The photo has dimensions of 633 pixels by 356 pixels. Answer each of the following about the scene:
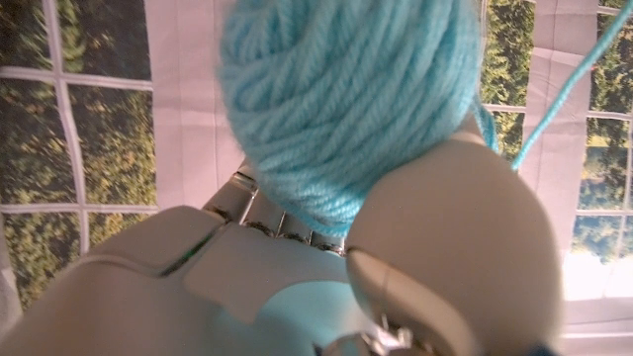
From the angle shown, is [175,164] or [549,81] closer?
[175,164]

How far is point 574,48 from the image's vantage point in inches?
18.02

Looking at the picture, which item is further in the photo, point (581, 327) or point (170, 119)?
point (581, 327)

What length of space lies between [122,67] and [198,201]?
235mm

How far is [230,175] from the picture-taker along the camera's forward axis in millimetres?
407

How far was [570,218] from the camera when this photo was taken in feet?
1.617

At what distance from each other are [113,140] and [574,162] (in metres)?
0.920

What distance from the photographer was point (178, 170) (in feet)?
1.302

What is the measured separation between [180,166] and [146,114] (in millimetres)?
97

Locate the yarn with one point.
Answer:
(345, 94)

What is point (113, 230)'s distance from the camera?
1.307ft

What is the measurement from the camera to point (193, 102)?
1.266 feet

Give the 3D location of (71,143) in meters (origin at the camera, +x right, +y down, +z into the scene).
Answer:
(-0.419, -0.065, 0.370)

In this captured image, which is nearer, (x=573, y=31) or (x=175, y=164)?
(x=175, y=164)

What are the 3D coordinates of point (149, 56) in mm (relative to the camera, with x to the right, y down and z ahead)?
(-287, -200, 369)

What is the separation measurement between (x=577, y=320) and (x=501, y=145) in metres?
0.450

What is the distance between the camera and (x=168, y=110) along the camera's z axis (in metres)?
0.383

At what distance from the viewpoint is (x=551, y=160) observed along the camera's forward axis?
1.554 ft
